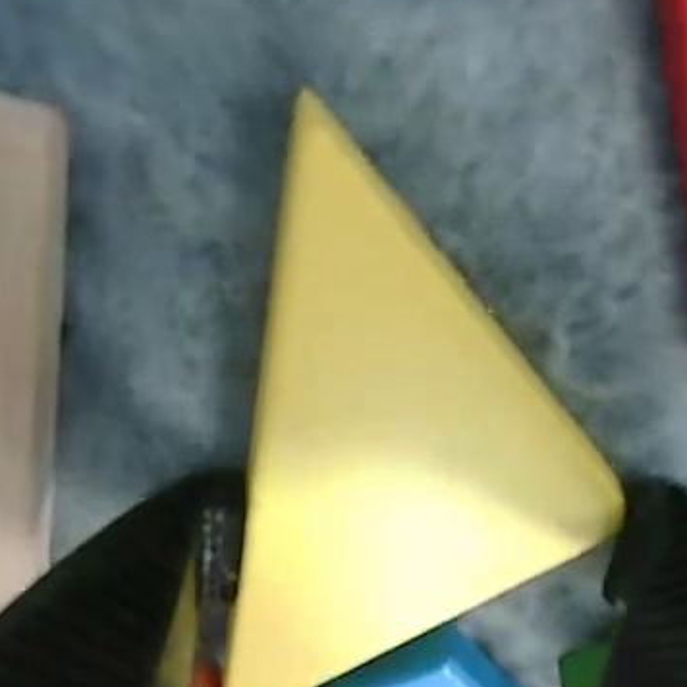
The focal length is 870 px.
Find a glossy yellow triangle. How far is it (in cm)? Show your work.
Position in the image: (371, 410)
Edge pixels: (256, 405), (595, 447)
Size in the image = √((595 − 256)² + (447 − 405)²) = 342 px
True size ≈ 4.0 cm
Distance = focal length × true size / size in the image = 870 × 4.0 / 342 = 10.2 cm
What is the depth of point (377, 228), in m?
0.09
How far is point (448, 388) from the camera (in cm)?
9.5
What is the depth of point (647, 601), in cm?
9.3
